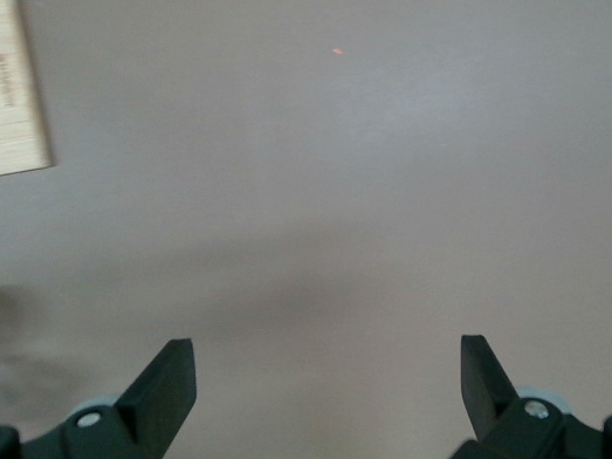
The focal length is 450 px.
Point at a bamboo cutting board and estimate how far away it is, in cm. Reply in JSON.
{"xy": [13, 142], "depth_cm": 59.4}
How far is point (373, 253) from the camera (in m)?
0.634
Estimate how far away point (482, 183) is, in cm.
63.2
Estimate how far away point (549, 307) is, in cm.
64.3
